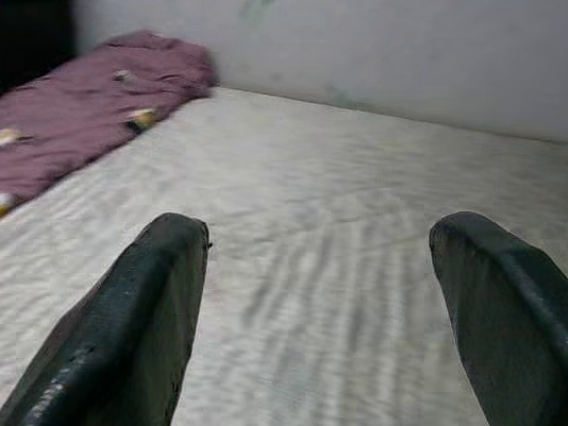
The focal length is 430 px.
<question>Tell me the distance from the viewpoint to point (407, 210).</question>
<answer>0.893m</answer>
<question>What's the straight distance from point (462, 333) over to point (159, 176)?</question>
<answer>0.901m</answer>
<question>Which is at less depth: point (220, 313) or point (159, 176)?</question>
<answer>point (220, 313)</answer>
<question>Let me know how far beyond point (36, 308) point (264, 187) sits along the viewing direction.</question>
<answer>0.327m</answer>
